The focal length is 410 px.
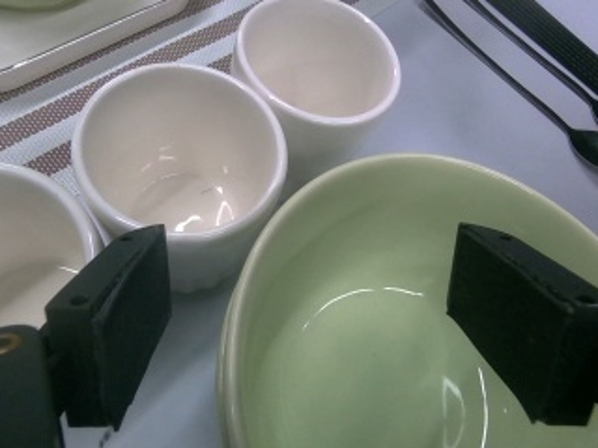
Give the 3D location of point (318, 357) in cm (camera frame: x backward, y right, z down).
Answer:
(-14.5, 0.7, 4.8)

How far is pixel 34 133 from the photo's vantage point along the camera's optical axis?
17.7cm

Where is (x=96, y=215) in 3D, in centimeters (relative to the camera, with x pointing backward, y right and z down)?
(-10.8, -5.6, -0.2)

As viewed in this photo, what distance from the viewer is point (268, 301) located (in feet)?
0.394

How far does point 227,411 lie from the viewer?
0.257 feet

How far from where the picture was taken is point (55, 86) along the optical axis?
188 millimetres

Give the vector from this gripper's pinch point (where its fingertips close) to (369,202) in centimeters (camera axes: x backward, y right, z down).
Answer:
(-1.7, 2.0, -1.4)

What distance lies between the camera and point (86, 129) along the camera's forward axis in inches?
4.46

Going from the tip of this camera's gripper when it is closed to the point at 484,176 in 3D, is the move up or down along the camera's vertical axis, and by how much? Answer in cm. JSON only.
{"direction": "up", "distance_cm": 2.2}

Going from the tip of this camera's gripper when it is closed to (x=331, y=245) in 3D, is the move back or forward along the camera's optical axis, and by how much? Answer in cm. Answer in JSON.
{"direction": "forward", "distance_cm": 2.4}

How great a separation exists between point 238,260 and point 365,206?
5.4 cm

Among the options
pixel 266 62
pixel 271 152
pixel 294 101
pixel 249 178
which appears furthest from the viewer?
pixel 294 101

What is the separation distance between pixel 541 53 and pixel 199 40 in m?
0.243

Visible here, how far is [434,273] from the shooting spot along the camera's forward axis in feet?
0.517

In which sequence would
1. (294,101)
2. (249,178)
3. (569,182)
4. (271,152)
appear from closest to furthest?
(271,152) < (249,178) < (294,101) < (569,182)

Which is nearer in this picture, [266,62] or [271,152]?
[271,152]

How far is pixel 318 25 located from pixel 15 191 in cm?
12.8

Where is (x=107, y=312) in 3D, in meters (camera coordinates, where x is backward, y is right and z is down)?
(-0.065, -0.032, 0.015)

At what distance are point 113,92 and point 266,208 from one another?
5.8 cm

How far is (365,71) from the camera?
170 mm

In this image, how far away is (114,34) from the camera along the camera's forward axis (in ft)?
0.651

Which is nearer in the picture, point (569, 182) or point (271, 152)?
point (271, 152)

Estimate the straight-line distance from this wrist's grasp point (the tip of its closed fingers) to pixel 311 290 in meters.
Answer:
0.034

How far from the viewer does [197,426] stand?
14.9 centimetres

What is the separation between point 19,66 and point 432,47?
0.240 m

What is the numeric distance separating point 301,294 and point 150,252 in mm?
69

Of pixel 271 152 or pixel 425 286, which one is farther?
pixel 425 286
